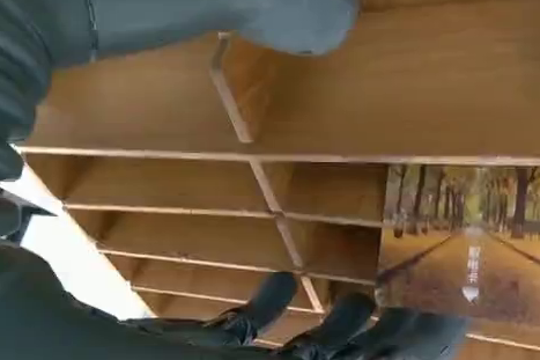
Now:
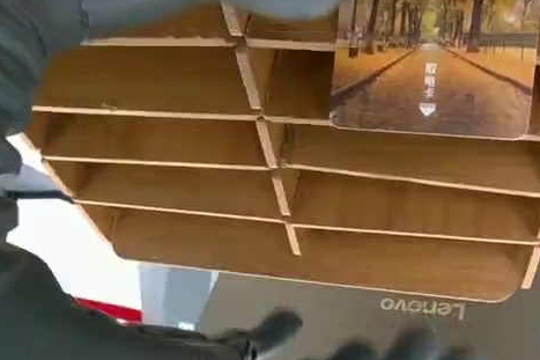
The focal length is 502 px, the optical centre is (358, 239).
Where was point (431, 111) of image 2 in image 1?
[474, 296]
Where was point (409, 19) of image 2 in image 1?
[453, 202]
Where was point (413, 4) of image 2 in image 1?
[456, 187]
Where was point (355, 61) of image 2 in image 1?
[400, 242]
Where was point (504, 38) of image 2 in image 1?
out of view
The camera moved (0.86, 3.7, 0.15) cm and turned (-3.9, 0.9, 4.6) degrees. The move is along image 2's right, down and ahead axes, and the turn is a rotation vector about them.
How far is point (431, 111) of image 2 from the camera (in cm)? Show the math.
Same point in image 1: (474, 296)
Lens distortion: small
Corrected for the turn = (474, 296) rotated by (3.9, -0.9, -4.6) degrees = (468, 252)
Disparity in y = 252 − 111 = 141 px
Pixels from centre = 252 − 239 = 13 px
Depth = (focal length × move down − pixels from centre × move ahead) ÷ disparity = (502 × 3.7 − 13 × 0.15) ÷ 141 = (1857.4 − 1.95) ÷ 141 = 1855.45 ÷ 141 = 13.2 cm
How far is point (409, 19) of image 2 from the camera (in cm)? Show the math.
Same point in image 1: (453, 202)
Lens distortion: small
Corrected for the turn = (453, 202) rotated by (3.9, -0.9, -4.6) degrees = (441, 160)
Disparity in y = 160 − 19 = 141 px
Pixels from centre = 160 − 239 = -79 px
Depth = (focal length × move down − pixels from centre × move ahead) ÷ disparity = (502 × 3.7 − (-79) × 0.15) ÷ 141 = (1857.4 − (-11.85)) ÷ 141 = 1869.25 ÷ 141 = 13.3 cm
